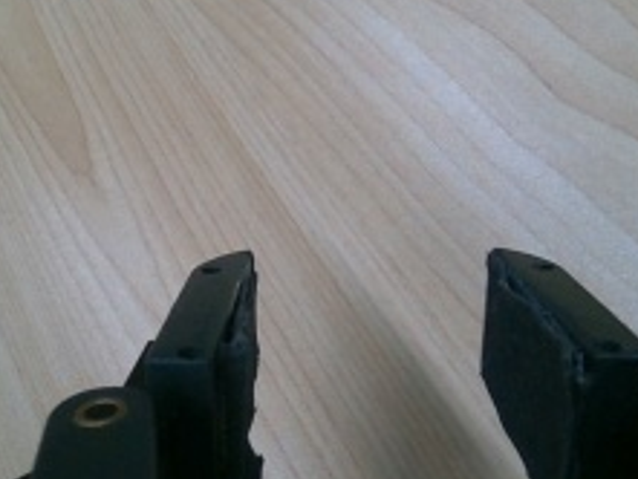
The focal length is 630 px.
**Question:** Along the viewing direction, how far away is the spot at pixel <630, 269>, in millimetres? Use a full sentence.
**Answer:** Seen from the camera, the spot at pixel <630, 269> lies at a depth of 131 millimetres.

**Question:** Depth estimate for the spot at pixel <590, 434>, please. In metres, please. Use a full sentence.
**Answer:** Seen from the camera, the spot at pixel <590, 434> lies at a depth of 0.070 metres.

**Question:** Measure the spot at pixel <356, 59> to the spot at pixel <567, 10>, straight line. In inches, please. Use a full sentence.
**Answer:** The 3D distance between the spot at pixel <356, 59> and the spot at pixel <567, 10> comes to 2.1 inches.

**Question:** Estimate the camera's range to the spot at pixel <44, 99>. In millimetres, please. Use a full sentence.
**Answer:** In camera coordinates, the spot at pixel <44, 99> has a depth of 177 millimetres.

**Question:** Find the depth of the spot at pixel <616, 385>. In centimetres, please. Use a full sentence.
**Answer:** The estimated depth of the spot at pixel <616, 385> from the camera is 6.8 centimetres.

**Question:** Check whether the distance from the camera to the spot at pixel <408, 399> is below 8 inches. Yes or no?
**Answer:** Yes

